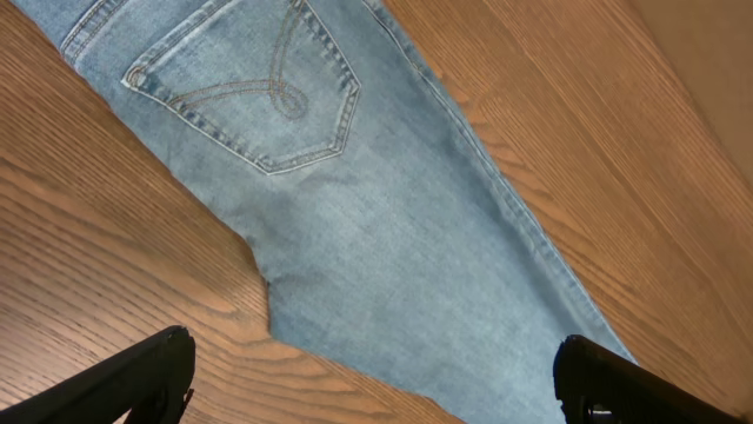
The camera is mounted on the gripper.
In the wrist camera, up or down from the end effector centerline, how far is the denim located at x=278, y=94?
2.2 centimetres up.
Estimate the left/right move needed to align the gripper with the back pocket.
10.4 centimetres left.
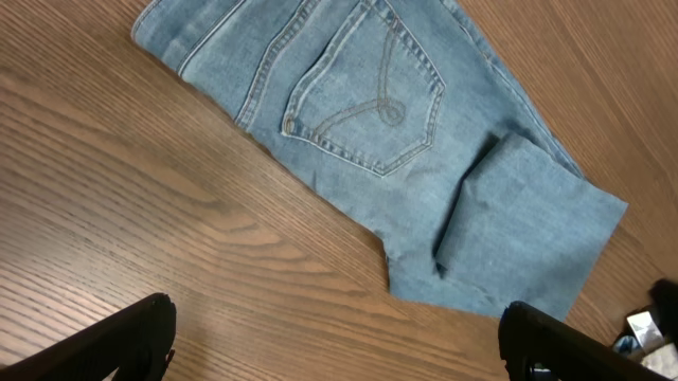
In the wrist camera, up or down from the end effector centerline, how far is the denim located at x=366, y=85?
2.1 centimetres up.
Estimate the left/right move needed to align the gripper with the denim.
2.3 centimetres right.
